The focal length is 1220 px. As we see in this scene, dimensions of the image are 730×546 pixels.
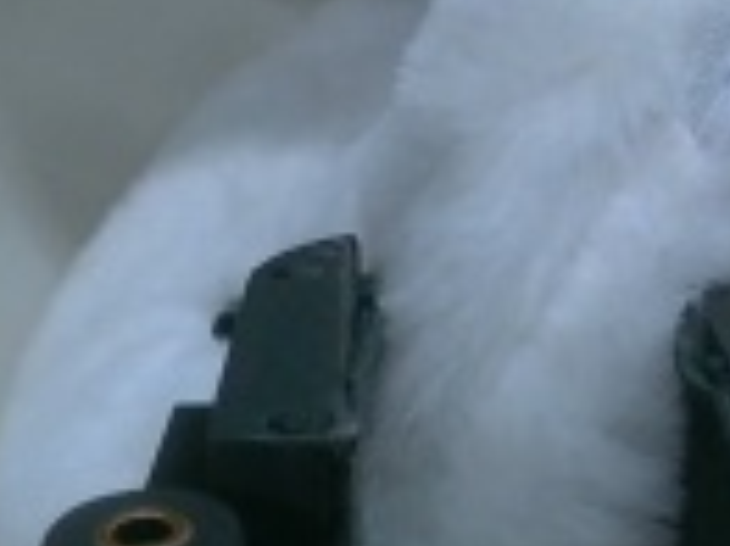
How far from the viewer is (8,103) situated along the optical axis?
183 mm

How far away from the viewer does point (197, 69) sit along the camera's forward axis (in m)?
0.185

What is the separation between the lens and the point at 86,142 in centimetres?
19.4

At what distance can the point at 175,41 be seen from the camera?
18.3 cm

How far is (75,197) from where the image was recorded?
19.7 cm
